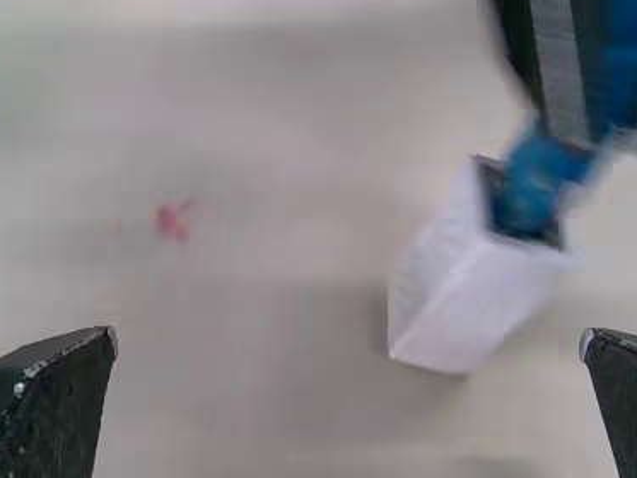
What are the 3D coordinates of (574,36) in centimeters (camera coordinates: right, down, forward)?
(2.7, -2.1, 7.4)

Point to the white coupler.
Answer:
(472, 285)

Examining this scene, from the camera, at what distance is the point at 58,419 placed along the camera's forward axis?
0.075 meters

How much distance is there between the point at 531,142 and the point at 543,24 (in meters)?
0.019

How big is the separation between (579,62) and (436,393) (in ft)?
0.210

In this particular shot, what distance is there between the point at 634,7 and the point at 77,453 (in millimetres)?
81

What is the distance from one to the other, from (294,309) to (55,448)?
63 millimetres

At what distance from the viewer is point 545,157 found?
0.089 m

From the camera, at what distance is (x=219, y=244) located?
14.1cm

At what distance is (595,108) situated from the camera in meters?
0.080

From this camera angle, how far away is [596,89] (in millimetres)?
79

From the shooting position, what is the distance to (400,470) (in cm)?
11.0

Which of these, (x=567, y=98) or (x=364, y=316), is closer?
(x=567, y=98)

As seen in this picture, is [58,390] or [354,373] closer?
[58,390]

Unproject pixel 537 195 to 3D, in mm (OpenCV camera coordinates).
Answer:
(30, -6, 95)

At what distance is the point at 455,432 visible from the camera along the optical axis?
0.114 meters

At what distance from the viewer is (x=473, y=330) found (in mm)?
111

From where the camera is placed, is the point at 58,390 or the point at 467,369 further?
the point at 467,369
